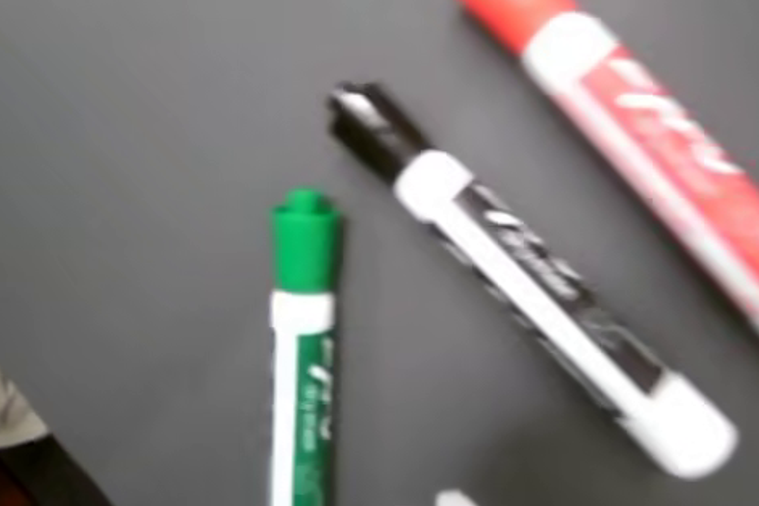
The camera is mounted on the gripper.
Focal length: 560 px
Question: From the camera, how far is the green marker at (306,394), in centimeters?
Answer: About 17.1 centimeters.

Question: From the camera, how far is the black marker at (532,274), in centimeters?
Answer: About 14.3 centimeters.

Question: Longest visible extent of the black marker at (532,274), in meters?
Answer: About 0.133 meters.

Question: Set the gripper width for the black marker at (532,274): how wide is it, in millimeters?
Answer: About 18 millimeters.

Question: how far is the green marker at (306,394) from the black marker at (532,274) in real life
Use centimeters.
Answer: About 7.8 centimeters.

